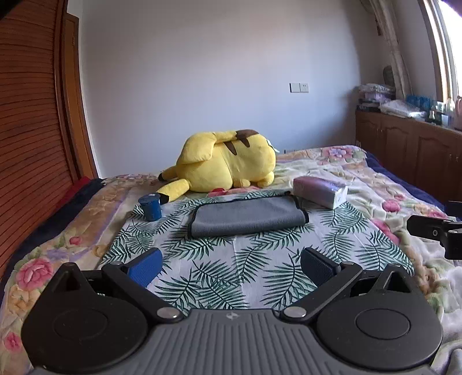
Using the blue cup as the anchor, say whether the tissue pack is right or left of it in the image.
Right
Ignoring left and right, is the tissue pack up or down from the palm-leaf cloth at (231, 268) in the picture?
Up
Would the yellow plush toy be narrow enough for fingers opened to 10 centimetres? Yes or no?
No
Given that the yellow plush toy won't move, must the tissue pack go left or right to reach it?
Left
Given that the palm-leaf cloth at (231, 268) won't move, must the tissue pack go left or right to reach it?
Left
In comparison to the palm-leaf cloth at (231, 268), how is the yellow plush toy placed relative to the camera: closer or farther?
Farther
Which way does the palm-leaf cloth at (231, 268) need to move relative to the camera to reach the blue cup, farther or closer?
Farther
Ignoring horizontal offset, is the palm-leaf cloth at (231, 268) down or up from the yellow plush toy in the frame?
Down
